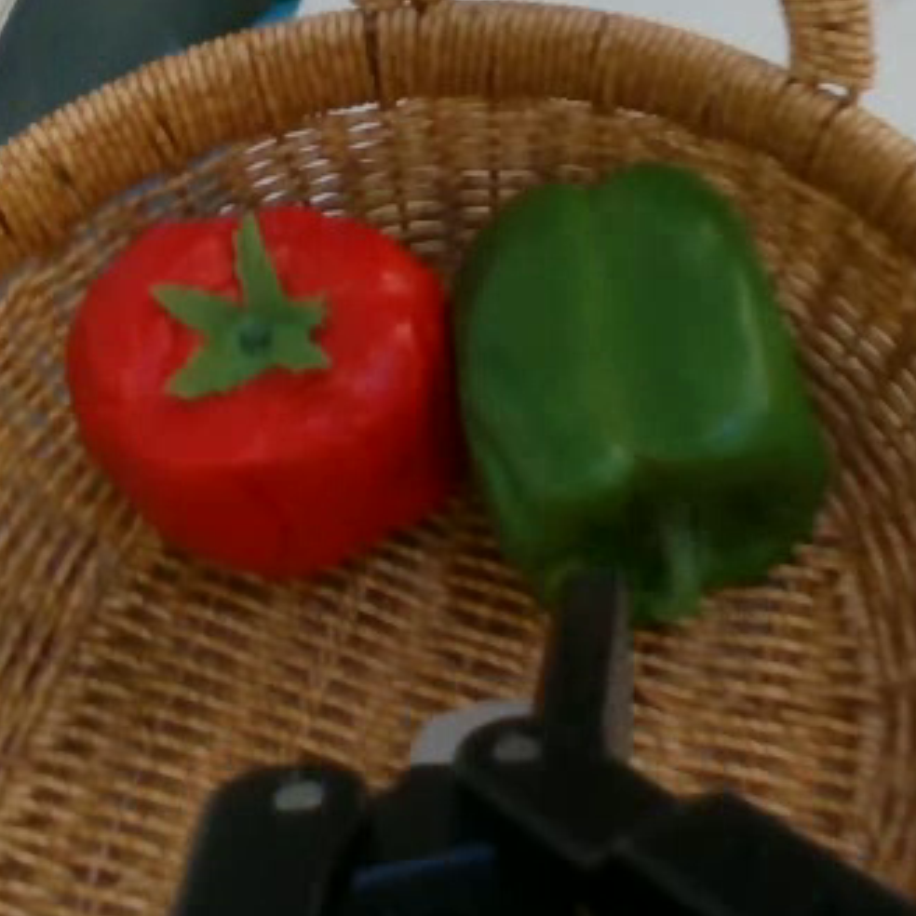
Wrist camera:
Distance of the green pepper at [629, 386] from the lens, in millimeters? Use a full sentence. The distance from the camera to the green pepper at [629, 386] is 311 millimeters.
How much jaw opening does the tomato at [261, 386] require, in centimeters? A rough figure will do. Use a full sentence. To fit around the tomato at [261, 386], the fingers should spread 7 centimeters.
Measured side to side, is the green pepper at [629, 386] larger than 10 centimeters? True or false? false
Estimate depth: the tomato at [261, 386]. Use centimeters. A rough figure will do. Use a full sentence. Along the camera's viewing axis, the tomato at [261, 386] is 32 centimeters out.
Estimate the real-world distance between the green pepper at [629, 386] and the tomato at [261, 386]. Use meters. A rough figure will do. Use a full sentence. The direct distance between the green pepper at [629, 386] and the tomato at [261, 386] works out to 0.07 meters.
